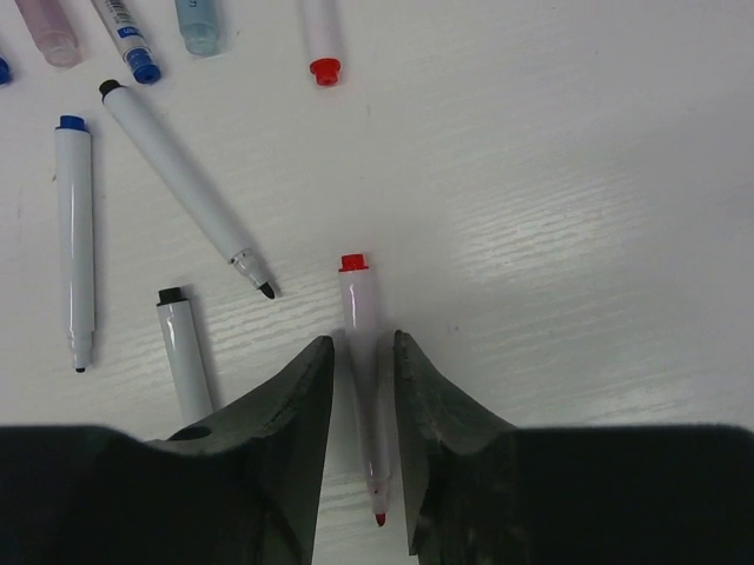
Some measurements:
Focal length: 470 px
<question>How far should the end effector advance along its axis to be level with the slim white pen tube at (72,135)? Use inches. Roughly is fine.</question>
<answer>About 2 inches</answer>
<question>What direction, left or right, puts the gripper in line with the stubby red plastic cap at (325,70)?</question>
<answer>Left</answer>
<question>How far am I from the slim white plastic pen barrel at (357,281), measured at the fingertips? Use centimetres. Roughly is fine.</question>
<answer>About 2 centimetres</answer>
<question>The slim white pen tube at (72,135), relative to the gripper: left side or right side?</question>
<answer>Left</answer>
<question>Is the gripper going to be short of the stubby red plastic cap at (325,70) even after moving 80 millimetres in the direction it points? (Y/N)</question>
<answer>N</answer>
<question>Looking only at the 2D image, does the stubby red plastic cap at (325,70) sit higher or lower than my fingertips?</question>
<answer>Higher</answer>
